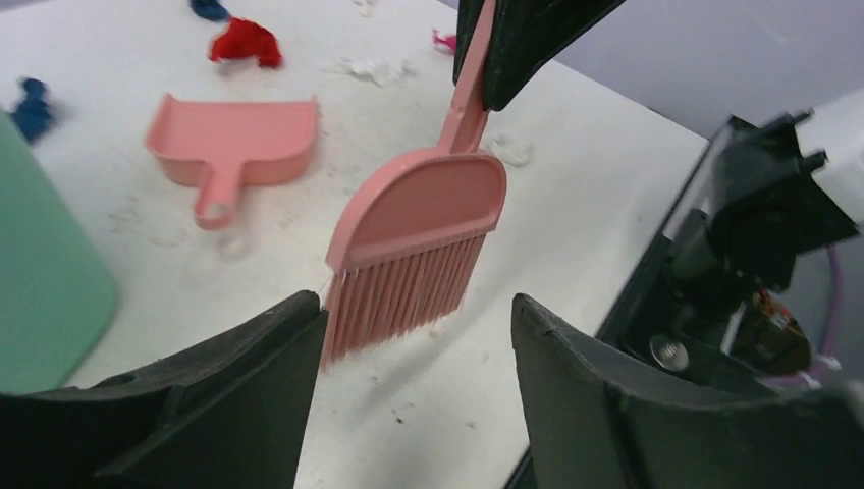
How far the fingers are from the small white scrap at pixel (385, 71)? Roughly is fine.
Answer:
43 cm
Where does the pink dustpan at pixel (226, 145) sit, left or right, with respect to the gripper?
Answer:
left
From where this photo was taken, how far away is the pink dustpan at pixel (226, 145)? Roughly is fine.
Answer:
41 cm
